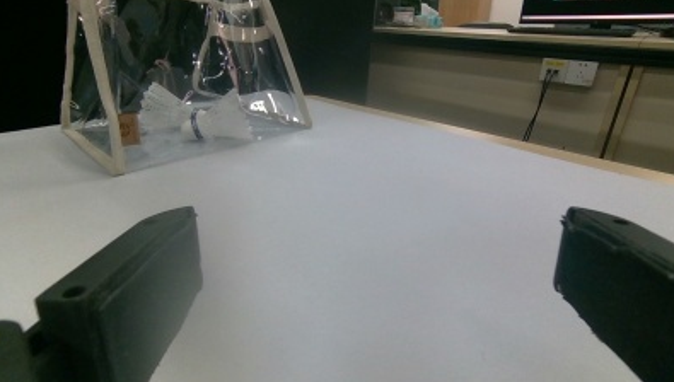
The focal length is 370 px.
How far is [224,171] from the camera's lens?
374 mm

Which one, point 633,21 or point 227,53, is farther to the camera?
point 633,21

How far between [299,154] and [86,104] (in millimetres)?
252

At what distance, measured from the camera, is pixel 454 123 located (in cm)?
145.6

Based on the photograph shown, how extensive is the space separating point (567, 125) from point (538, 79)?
7.03 inches

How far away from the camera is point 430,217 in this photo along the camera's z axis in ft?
0.95

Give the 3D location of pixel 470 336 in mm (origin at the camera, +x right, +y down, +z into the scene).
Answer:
(66, 73, 182)

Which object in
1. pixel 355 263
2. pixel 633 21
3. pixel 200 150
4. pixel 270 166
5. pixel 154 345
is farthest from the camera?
pixel 633 21

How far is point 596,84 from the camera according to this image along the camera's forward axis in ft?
3.63

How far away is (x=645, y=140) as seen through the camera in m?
1.06

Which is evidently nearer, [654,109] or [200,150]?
[200,150]

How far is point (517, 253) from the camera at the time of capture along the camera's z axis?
24.5 cm

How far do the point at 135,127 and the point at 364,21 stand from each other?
0.94 meters

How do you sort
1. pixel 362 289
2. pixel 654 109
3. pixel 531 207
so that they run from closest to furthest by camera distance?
pixel 362 289 < pixel 531 207 < pixel 654 109

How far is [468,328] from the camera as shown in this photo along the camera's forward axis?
0.19 metres

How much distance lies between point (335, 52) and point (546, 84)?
2.298 ft

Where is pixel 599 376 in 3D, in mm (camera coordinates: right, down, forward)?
(117, 82, 161)

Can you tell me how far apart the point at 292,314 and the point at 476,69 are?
53.47 inches

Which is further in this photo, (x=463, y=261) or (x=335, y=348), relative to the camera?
(x=463, y=261)

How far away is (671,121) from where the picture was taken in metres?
1.01

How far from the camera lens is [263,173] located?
368 mm

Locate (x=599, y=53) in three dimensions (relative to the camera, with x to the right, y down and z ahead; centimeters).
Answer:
(77.8, -40.7, 107.7)

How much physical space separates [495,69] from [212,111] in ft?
3.81
